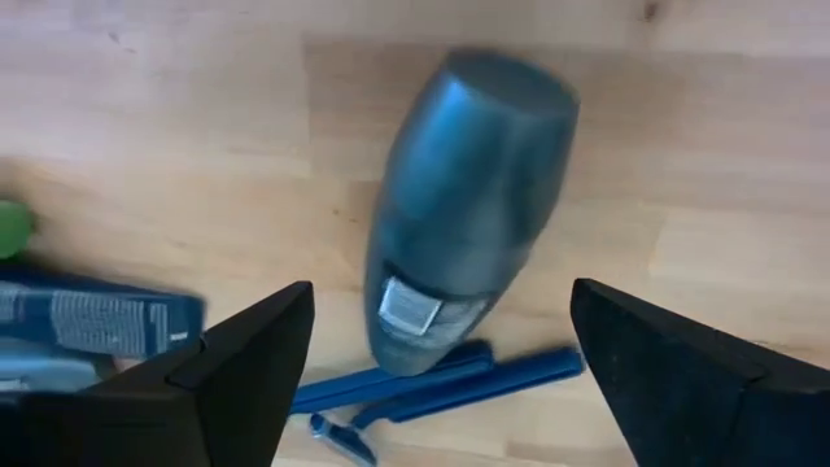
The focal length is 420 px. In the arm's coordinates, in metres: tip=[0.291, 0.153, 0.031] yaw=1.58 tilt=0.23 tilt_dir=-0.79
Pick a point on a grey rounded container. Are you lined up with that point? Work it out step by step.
Grey rounded container: pixel (463, 201)
Where the gripper would land: (456, 288)
Error right in the picture ≈ 0.001 m
Error up in the picture ≈ 0.027 m
Picture right, in the arm's axes = (cos(yaw), sin(yaw)) = (cos(1.58), sin(1.58)) = (-0.009, 1.000)
Picture up, in the arm's axes = (-sin(yaw), cos(yaw)) = (-1.000, -0.009)
Move = error right · picture right + error up · picture up = 0.001 · (-0.009, 1.000) + 0.027 · (-1.000, -0.009) = (-0.027, 0.001) m
Goal = tip + move = (0.291, 0.153) + (-0.027, 0.001) = (0.264, 0.154) m
Distance to move = √((-0.027)² + 0.001²) = 0.027 m
Lined up (within 0.02 m)? 0.027 ≥ 0.02, so no
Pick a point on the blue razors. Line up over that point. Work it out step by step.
Blue razors: pixel (428, 387)
Where the gripper would land: (456, 288)
Error right in the picture ≈ -0.010 m
Error up in the picture ≈ -0.071 m
Picture right, in the arm's axes = (cos(yaw), sin(yaw)) = (cos(1.58), sin(1.58)) = (-0.009, 1.000)
Picture up, in the arm's axes = (-sin(yaw), cos(yaw)) = (-1.000, -0.009)
Move = error right · picture right + error up · picture up = -0.010 · (-0.009, 1.000) + (-0.071) · (-1.000, -0.009) = (0.071, -0.009) m
Goal = tip + move = (0.291, 0.153) + (0.071, -0.009) = (0.362, 0.144) m
Distance to move = √(0.071² + (-0.009)²) = 0.072 m
Already lined up (within 0.02 m)? 0.072 ≥ 0.02, so no
